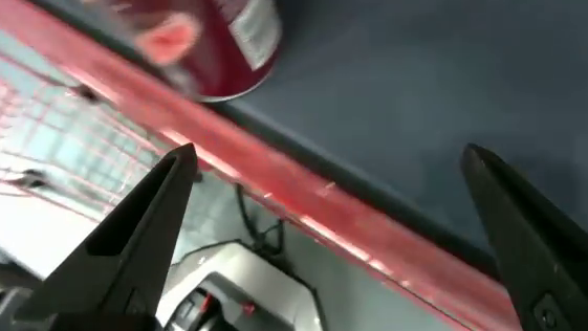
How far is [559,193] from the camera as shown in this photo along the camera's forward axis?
0.465 feet

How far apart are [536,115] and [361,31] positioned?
0.298 ft

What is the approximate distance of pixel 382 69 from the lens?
0.555 feet

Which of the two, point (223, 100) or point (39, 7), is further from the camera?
point (39, 7)

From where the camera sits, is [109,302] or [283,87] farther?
[283,87]

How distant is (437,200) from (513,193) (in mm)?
54

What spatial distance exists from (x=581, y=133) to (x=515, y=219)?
9.1cm

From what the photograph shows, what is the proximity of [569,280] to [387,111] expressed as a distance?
0.105 metres

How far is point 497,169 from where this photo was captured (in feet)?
0.342

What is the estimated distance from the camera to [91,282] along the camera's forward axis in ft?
0.235

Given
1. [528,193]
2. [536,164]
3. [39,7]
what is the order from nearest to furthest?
1. [528,193]
2. [536,164]
3. [39,7]

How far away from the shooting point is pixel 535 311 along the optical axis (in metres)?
0.082

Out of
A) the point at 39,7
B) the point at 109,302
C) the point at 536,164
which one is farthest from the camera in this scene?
the point at 39,7

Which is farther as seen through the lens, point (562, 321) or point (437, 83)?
point (437, 83)

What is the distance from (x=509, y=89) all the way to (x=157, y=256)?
0.162m

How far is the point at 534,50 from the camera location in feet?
0.525

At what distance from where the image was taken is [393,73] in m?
0.168

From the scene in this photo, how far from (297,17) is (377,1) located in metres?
0.043

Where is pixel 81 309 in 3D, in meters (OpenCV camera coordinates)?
(-0.040, 0.028, 0.066)

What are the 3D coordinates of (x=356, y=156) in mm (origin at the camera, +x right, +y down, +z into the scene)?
(29, -4, 159)

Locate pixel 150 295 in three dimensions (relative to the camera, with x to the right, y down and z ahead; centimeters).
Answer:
(-3.7, 3.4, 8.9)

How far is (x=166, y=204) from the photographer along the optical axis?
10.0 cm

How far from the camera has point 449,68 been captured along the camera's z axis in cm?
16.4
